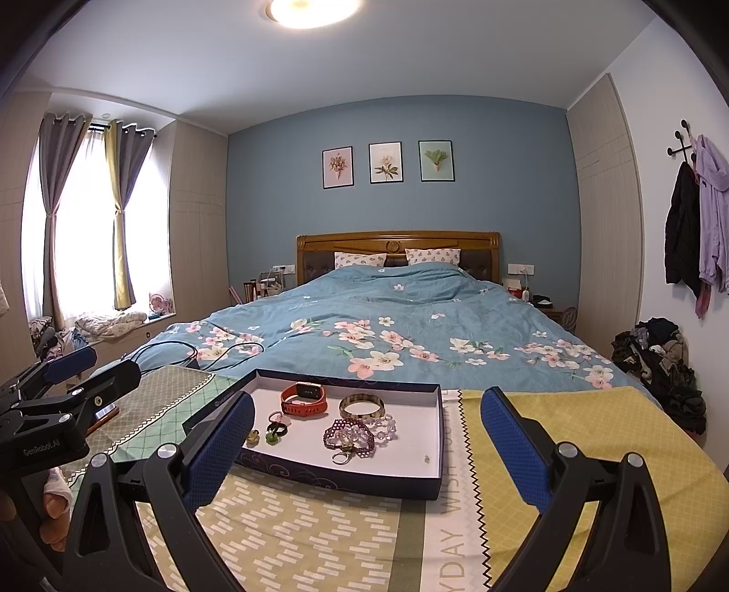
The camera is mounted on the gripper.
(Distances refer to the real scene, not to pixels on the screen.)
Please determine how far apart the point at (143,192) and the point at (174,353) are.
About 2165 millimeters
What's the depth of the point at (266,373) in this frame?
About 441 millimeters
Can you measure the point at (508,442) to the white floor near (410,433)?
About 259 millimeters
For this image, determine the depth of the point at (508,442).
About 83 millimeters
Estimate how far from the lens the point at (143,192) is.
About 1808 millimeters
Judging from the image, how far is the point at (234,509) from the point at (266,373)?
About 263 millimeters
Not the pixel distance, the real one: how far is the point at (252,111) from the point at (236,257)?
About 1604 millimeters
